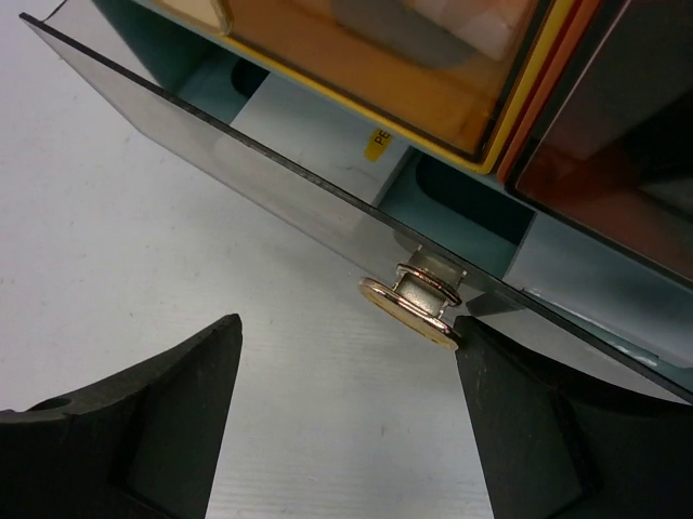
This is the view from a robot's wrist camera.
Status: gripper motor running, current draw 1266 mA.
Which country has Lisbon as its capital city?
Portugal
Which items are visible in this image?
The image shows a pair of black gripper fingers, a shiny knob on a transparent panel, compartments, yellow- and orange-edged items, and a pale surface.
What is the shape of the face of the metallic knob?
Round and flat
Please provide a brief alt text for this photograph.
Two dark gripper fingers are positioned near a metallic knob on a clear panel in front of a cabinet.
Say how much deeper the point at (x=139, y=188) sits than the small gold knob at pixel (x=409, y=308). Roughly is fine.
7 in
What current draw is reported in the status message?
1266 mA
